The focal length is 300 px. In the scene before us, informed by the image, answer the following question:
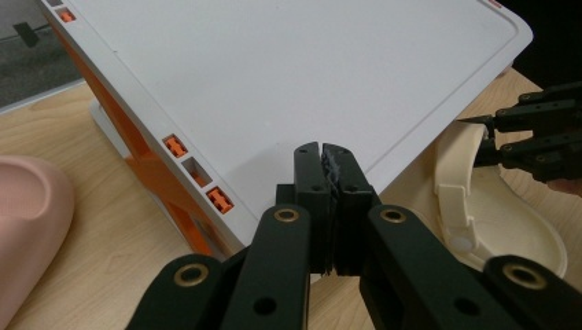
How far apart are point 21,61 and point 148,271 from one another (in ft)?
4.256

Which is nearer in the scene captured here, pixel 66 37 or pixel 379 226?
pixel 379 226

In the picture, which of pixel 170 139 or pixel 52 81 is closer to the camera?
pixel 170 139

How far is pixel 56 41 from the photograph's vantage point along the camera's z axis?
1.157 m

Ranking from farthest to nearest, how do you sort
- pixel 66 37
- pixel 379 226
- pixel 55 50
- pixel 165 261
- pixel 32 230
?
pixel 55 50 → pixel 165 261 → pixel 32 230 → pixel 66 37 → pixel 379 226

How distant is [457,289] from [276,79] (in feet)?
0.363

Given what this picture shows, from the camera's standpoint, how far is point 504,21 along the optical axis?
0.202 meters

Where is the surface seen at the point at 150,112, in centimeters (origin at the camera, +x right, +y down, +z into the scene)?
(-5.3, -2.0, 11.2)

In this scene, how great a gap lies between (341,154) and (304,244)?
1.57 inches

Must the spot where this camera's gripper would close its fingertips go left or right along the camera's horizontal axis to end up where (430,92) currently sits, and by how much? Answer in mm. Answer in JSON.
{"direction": "right", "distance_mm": 61}

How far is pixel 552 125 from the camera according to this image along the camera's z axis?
0.232 metres

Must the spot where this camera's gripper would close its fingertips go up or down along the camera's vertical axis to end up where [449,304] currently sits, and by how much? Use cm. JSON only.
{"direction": "down", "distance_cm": 2.1}

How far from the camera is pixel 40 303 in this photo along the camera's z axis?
216mm

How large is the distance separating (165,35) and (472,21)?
190mm

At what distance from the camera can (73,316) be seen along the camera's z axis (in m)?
0.215

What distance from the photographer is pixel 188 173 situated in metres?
0.103

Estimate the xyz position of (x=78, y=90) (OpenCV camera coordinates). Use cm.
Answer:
(-22.4, -7.9, 31.1)

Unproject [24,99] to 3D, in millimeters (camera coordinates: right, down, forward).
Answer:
(-905, -222, 1002)

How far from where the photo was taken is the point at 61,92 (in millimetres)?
306

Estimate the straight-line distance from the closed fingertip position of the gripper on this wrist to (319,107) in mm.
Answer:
35

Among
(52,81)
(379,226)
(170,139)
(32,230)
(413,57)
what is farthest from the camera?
(52,81)

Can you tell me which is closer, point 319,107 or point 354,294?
point 319,107

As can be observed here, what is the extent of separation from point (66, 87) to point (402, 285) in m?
1.331

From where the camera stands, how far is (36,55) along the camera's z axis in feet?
3.627

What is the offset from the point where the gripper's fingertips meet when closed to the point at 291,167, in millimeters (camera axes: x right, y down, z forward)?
(-10, -1, 1)

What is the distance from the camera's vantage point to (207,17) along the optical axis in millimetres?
147

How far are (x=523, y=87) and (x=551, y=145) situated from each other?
0.336 metres
